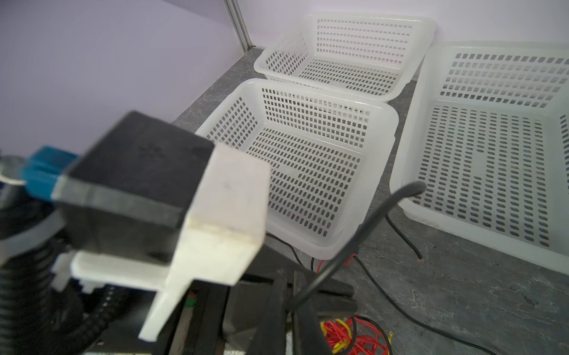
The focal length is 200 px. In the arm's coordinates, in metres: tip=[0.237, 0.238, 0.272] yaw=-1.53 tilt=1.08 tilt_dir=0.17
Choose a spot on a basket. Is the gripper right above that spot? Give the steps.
Basket: at (324, 138)
Spot straight below the gripper: (325, 305)
Error right in the image ≈ 0.035 m
Error up in the image ≈ 0.292 m
Image right, in the arm's axes = (cos(yaw), sin(yaw)) = (cos(-1.53), sin(-1.53)) = (0.041, -0.999)
Image up, in the arm's axes = (-sin(yaw), cos(yaw)) = (0.999, 0.041)
Move = error right · image right + error up · image up = 0.035 · (0.041, -0.999) + 0.292 · (0.999, 0.041) = (0.293, -0.023) m
Goal = tip + move = (0.237, 0.238) + (0.293, -0.023) = (0.530, 0.215) m
Distance to move = √(0.293² + (-0.023)²) = 0.294 m
Lined up (within 0.02 m)? 0.294 ≥ 0.02, so no
